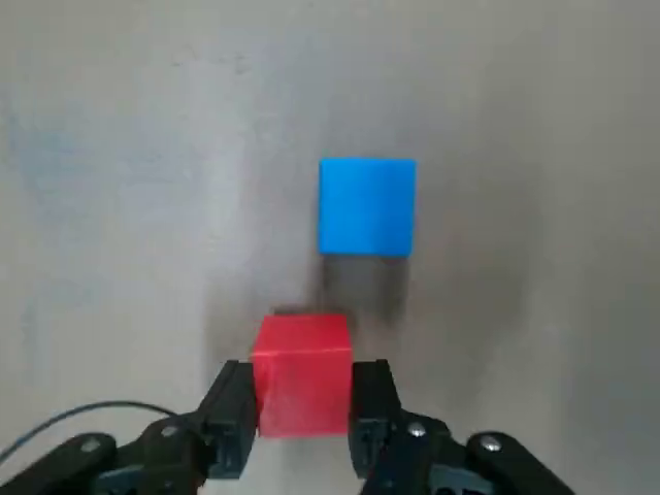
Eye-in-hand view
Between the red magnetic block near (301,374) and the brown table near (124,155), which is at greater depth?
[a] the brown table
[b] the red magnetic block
[a]

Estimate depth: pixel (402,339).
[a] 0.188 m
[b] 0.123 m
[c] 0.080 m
[a]

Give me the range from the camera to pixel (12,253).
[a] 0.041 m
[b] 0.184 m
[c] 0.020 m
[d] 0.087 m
[b]

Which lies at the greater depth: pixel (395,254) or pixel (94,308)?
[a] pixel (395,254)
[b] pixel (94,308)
[b]

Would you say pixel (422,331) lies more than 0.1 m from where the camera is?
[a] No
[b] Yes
[b]

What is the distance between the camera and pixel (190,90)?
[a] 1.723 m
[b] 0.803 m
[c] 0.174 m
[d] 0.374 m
[c]

